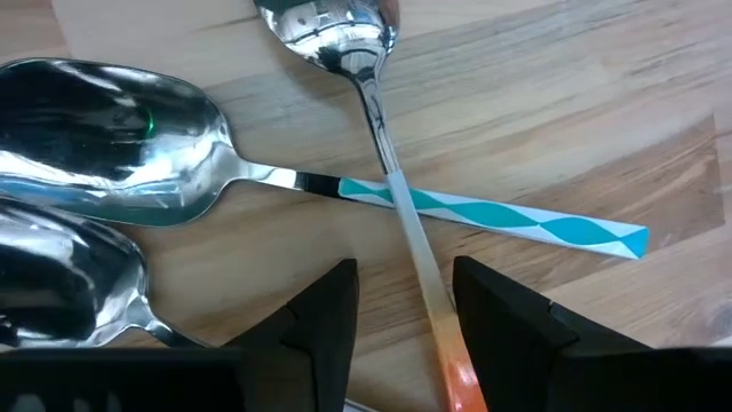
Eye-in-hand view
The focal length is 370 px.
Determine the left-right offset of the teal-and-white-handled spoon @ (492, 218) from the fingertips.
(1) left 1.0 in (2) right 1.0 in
(2) right 1.0 in
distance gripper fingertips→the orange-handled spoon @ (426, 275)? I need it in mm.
7 mm
